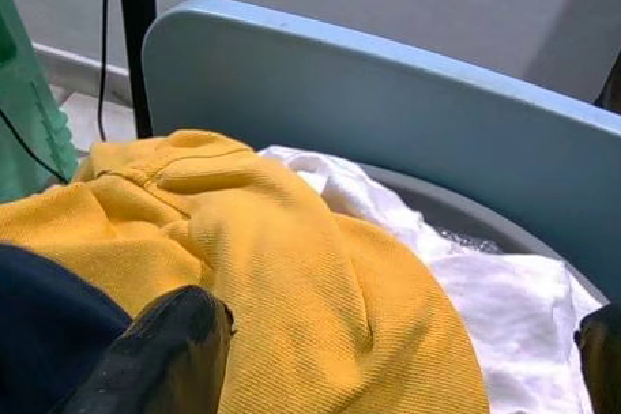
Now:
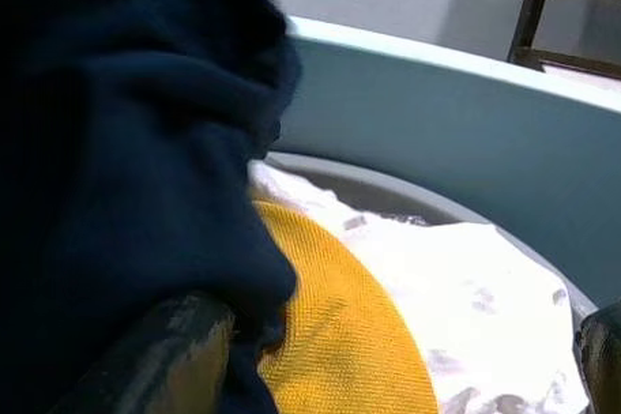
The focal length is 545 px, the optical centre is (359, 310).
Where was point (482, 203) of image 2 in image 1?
[557, 238]
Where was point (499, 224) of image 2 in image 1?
[568, 259]
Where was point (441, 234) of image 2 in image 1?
[511, 264]
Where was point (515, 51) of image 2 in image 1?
[614, 77]
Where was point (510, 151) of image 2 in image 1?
[590, 193]
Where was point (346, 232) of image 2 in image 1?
[429, 255]
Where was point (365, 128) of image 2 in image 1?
[457, 155]
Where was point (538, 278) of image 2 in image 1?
hidden
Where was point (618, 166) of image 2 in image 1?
out of view
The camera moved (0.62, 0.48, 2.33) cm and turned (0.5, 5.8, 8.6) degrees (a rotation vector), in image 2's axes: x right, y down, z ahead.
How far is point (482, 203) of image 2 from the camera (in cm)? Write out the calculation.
Same point in image 1: (557, 238)
Lens distortion: small
Corrected for the turn = (557, 238) rotated by (-0.5, -5.8, -8.6) degrees = (484, 221)
Shift in y = 221 - 203 = 18 px
Pixels from centre = 221 - 310 = -89 px
Depth = (focal length * move down - pixels from centre * move ahead) / shift = (545 * 0.48 - (-89) * 2.33) / 18 = (261.6 - (-207.37)) / 18 = 468.97 / 18 = 26.1 cm
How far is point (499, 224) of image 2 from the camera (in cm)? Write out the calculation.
Same point in image 1: (568, 259)
Lens distortion: small
Corrected for the turn = (568, 259) rotated by (-0.5, -5.8, -8.6) degrees = (498, 240)
Shift in y = 240 - 224 = 16 px
Pixels from centre = 240 - 310 = -70 px
Depth = (focal length * move down - pixels from centre * move ahead) / shift = (545 * 0.48 - (-70) * 2.33) / 16 = (261.6 - (-163.1)) / 16 = 424.7 / 16 = 26.5 cm
